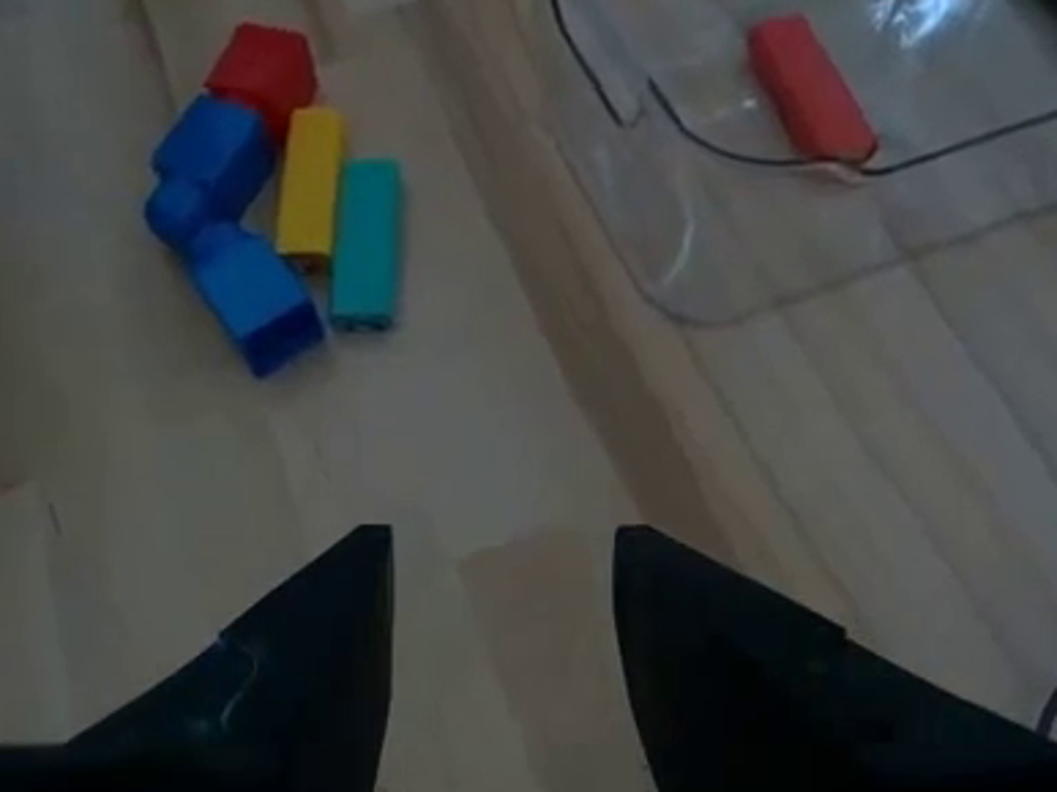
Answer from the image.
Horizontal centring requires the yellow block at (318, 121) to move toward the right.
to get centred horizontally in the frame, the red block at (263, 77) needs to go right.
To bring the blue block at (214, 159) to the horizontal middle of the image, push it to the right.
